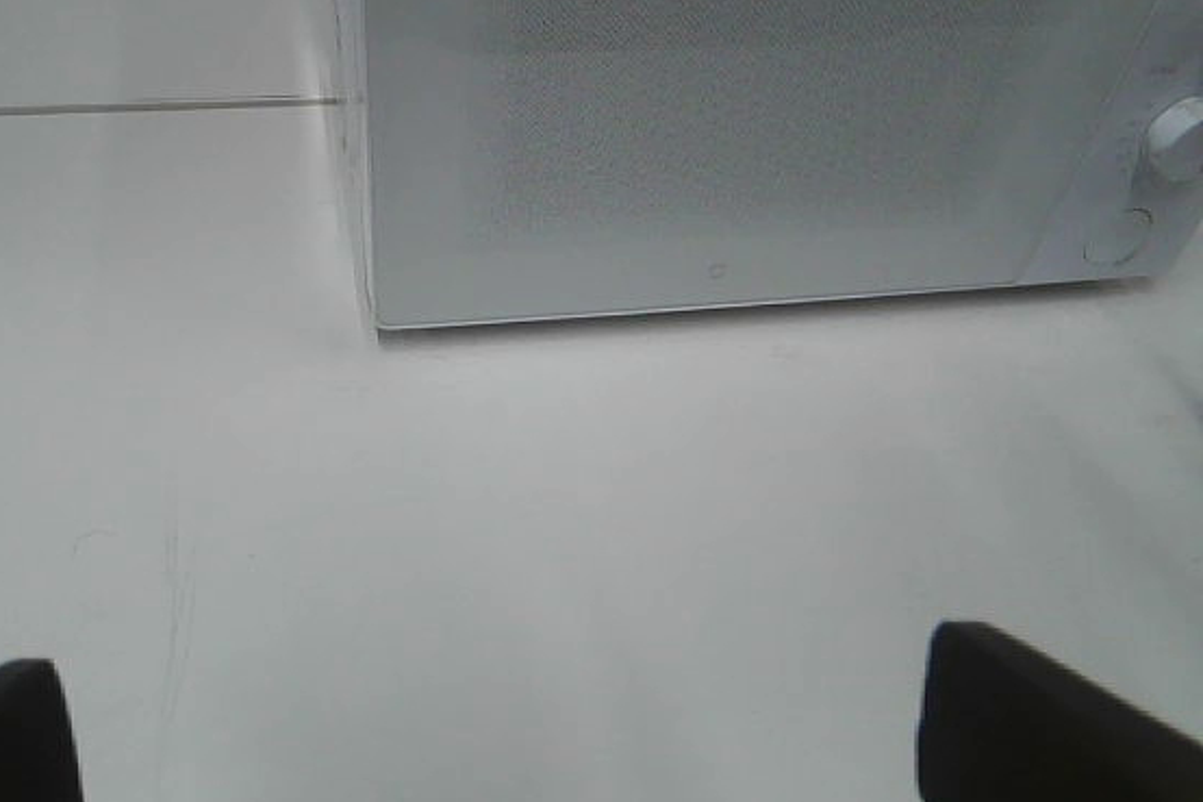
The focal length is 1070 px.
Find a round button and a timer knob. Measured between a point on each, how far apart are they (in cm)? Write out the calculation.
Round button: pixel (1123, 235), depth ≈ 58.2 cm
Timer knob: pixel (1175, 133), depth ≈ 51.6 cm
Difference in the image plane ≈ 3.8 cm
Depth difference = 58.2 − 51.6 = 6.6 cm
Total distance = √(difference in the image plane² + depth difference²) = √(3.8² + 6.6²) = 7.6 cm
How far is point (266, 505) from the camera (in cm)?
48.0
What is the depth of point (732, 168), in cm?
50.5
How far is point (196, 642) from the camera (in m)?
0.430
